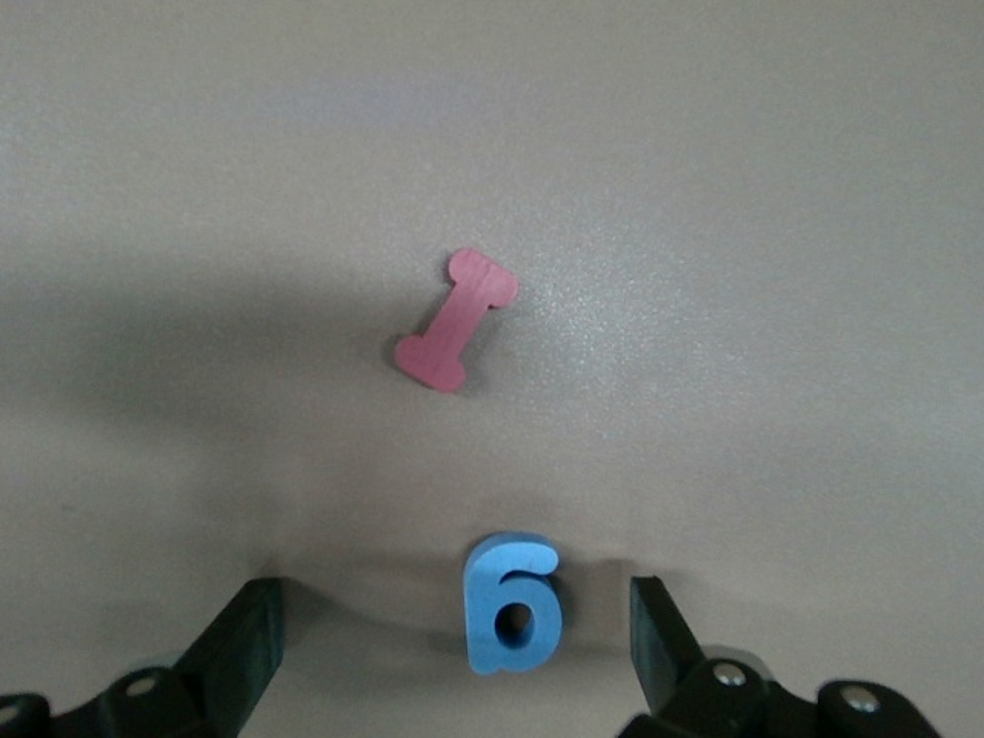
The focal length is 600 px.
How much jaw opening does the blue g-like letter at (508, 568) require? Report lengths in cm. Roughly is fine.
2 cm.
